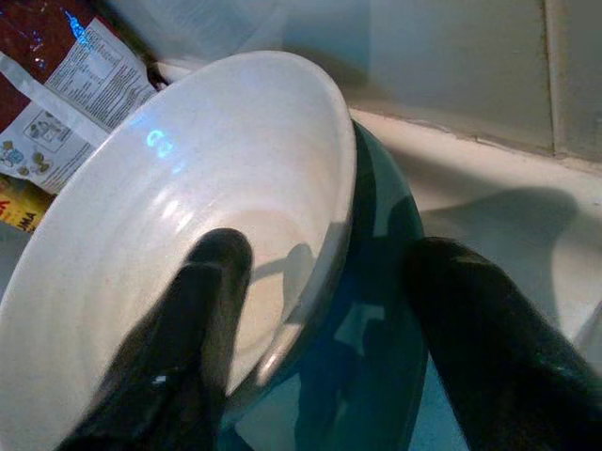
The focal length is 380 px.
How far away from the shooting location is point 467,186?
0.476ft

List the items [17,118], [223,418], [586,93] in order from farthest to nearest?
[17,118] → [586,93] → [223,418]

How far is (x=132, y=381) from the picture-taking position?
0.060 m

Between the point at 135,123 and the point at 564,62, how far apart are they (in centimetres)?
17.5

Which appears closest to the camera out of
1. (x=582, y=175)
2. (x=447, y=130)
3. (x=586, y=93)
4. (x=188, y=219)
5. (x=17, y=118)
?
(x=586, y=93)

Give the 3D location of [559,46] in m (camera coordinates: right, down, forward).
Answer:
(0.062, -0.042, 0.091)

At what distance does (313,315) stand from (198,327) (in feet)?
0.100

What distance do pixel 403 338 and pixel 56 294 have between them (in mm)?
166

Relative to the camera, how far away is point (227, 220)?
17.9 centimetres

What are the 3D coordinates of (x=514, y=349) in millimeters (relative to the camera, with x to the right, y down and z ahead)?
(35, 20, 61)

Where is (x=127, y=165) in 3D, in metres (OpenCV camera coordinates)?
(-0.087, -0.028, 0.194)

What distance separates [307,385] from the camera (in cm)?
10.8

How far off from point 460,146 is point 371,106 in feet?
0.161

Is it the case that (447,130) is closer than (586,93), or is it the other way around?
(586,93)

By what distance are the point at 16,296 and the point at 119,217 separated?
0.183 ft

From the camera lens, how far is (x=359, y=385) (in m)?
0.101

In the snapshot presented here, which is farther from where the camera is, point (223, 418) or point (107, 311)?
point (107, 311)

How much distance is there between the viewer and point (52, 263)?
185mm

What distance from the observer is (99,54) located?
314 millimetres

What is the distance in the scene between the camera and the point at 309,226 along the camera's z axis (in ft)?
0.492

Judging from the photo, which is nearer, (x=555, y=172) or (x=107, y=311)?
(x=555, y=172)

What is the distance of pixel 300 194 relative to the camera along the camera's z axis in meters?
0.156
